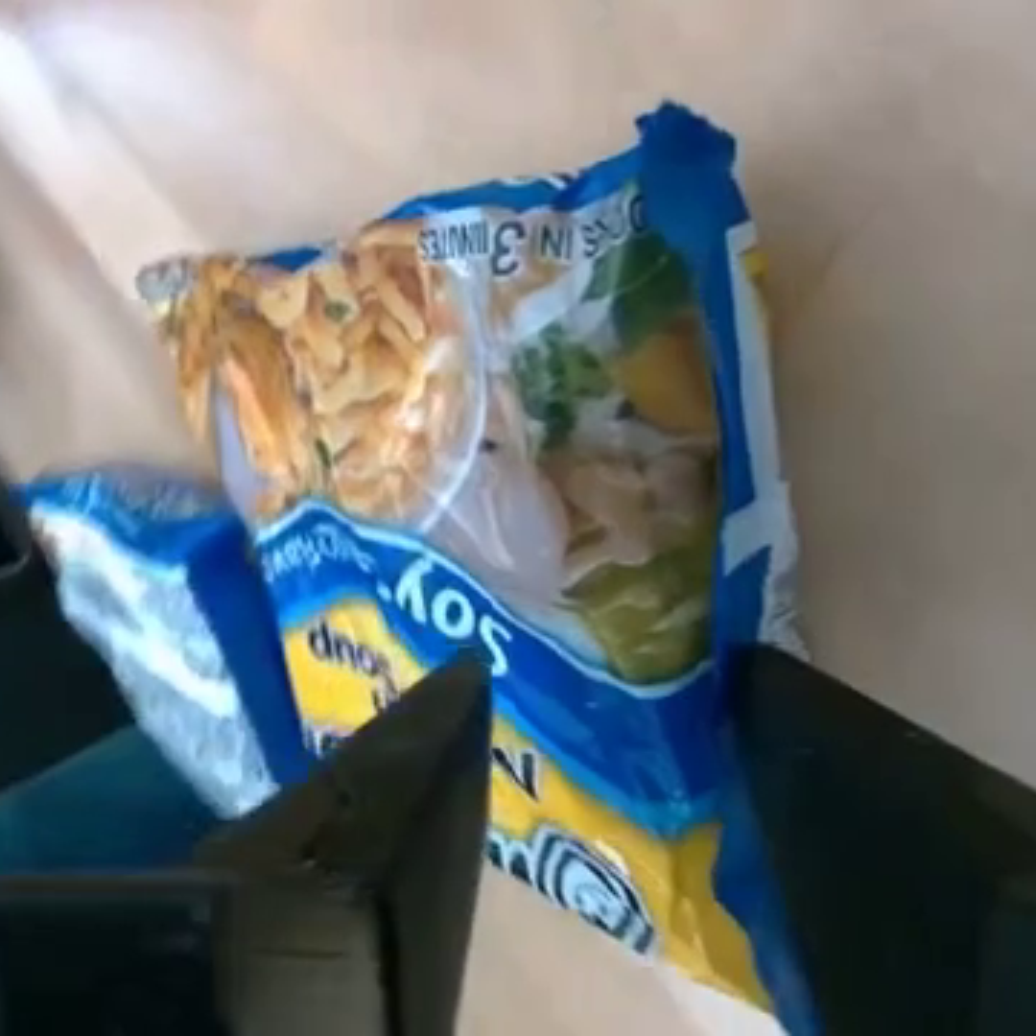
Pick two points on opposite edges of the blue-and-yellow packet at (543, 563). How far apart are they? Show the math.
True size ≈ 9.8 cm
Edge pixels: (430, 198), (665, 956)
Size in the image = √((665 − 430)² + (956 − 198)²) = 794 px
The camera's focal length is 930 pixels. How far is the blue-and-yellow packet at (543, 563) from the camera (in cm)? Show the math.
Distance from the camera = focal length × true size / size in the image = 930 × 9.8 / 794 = 11.5 cm
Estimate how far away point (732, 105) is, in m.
0.108
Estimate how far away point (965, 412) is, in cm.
10.1
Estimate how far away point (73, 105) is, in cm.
23.2
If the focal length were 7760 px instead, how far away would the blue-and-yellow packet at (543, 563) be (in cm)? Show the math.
Distance from the camera = focal length × true size / size in the image = 7760 × 9.8 / 794 = 95.8 cm
